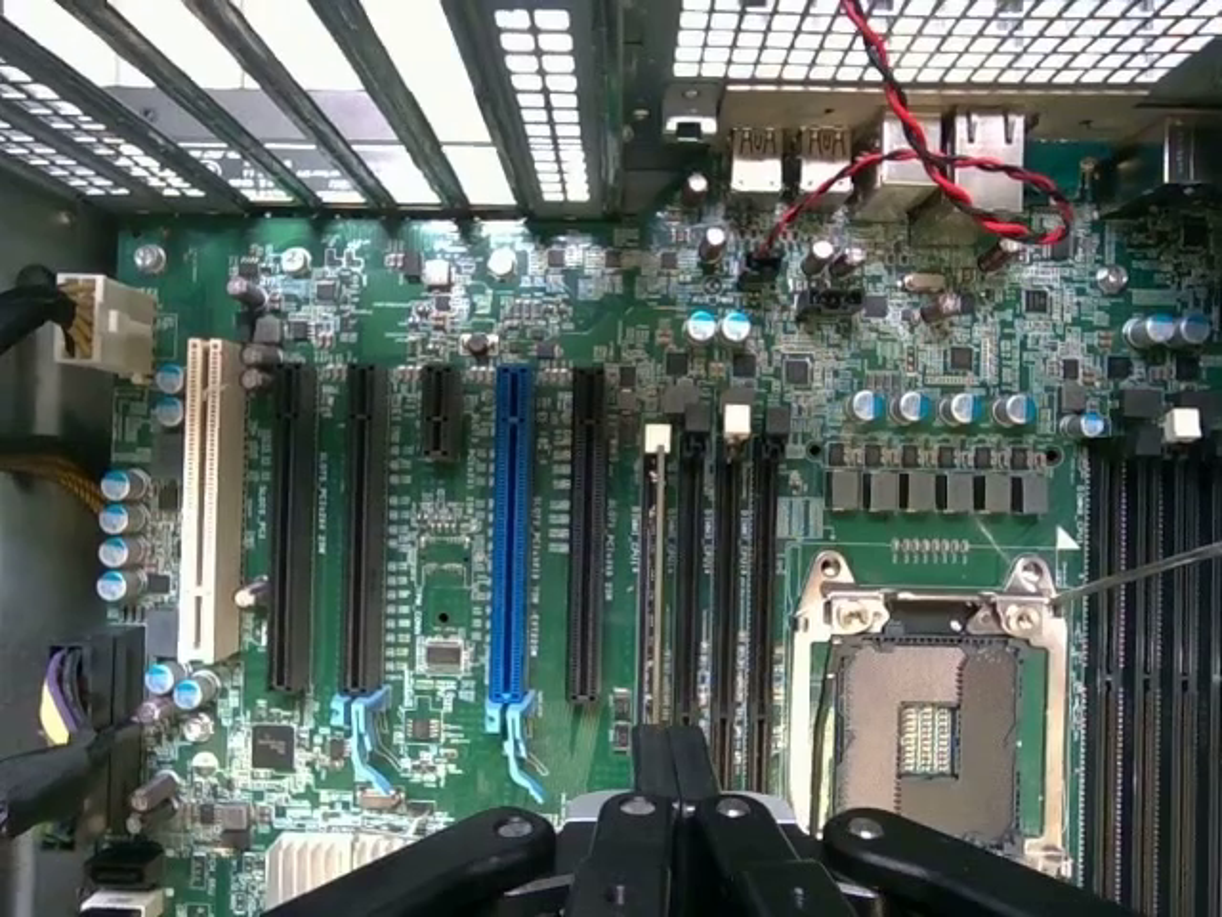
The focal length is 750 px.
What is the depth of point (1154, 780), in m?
0.205
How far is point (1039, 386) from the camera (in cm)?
20.9
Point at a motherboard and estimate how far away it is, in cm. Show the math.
Pixel: (485, 497)
Endpoints: (114, 570), (1089, 536)
Size in pixels = sqrt((1089 - 114)**2 + (570 - 536)**2) = 976 px
Real size ~ 27.1 cm
Depth = focal length * real size / size in pixels = 750 * 27.1 / 976 = 20.8 cm
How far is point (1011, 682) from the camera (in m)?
0.206
